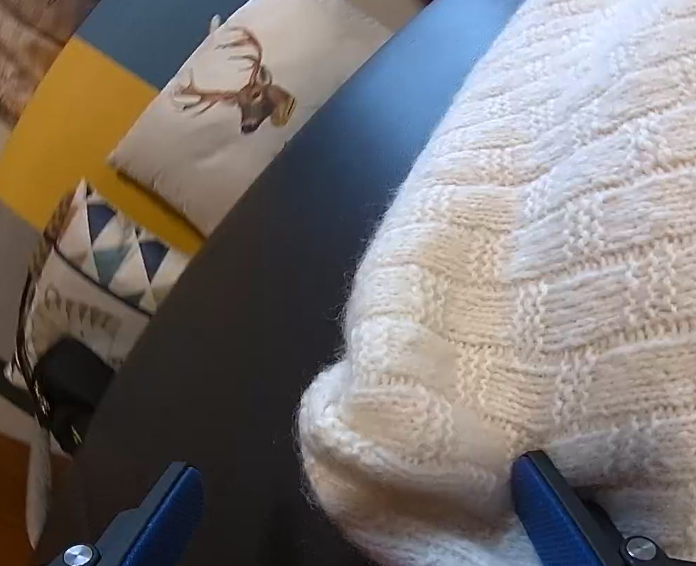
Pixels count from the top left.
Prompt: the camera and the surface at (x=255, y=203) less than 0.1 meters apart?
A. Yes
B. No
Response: B.

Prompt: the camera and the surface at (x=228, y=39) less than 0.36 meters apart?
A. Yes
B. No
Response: B.

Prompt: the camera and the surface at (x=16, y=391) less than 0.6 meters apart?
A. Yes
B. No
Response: B.

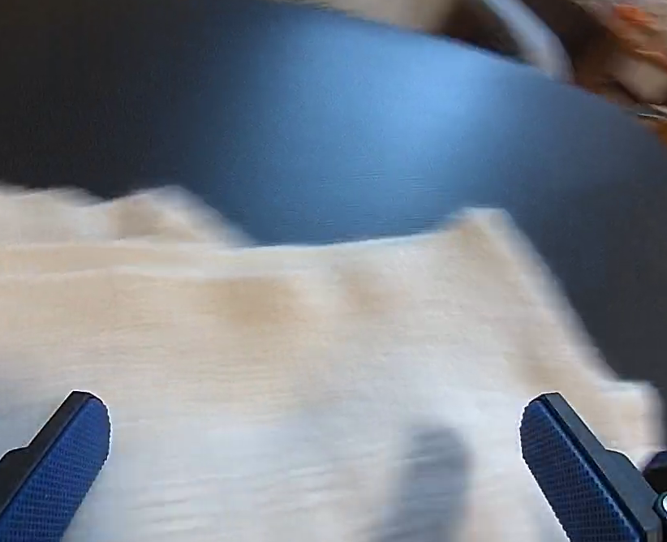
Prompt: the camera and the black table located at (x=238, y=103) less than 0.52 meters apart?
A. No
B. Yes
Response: B.

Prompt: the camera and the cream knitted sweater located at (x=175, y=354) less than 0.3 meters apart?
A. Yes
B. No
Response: A.

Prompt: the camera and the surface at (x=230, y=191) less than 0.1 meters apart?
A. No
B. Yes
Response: A.

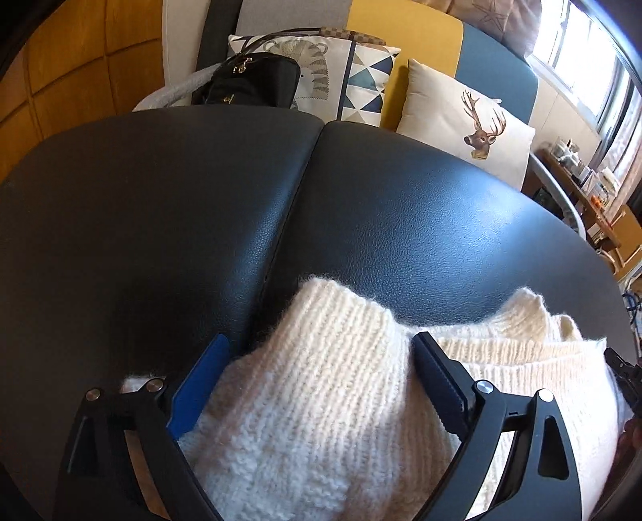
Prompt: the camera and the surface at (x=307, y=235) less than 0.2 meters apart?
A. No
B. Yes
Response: B.

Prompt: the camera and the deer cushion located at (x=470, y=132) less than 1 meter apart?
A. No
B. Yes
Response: B.

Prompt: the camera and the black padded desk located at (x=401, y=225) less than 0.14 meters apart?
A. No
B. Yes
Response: A.

